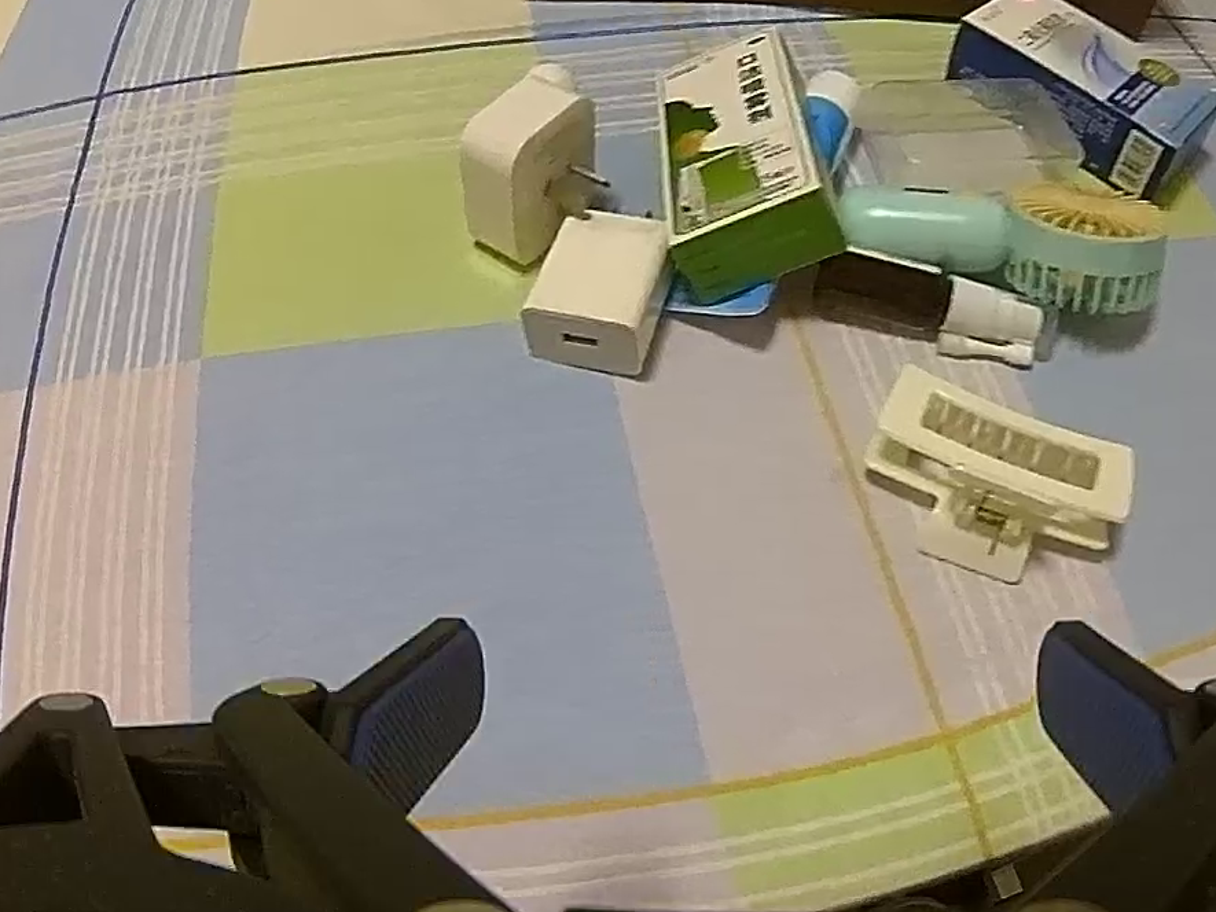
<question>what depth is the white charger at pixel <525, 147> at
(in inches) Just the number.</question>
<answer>13.2</answer>
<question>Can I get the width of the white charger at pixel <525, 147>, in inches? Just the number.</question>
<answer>2.4</answer>
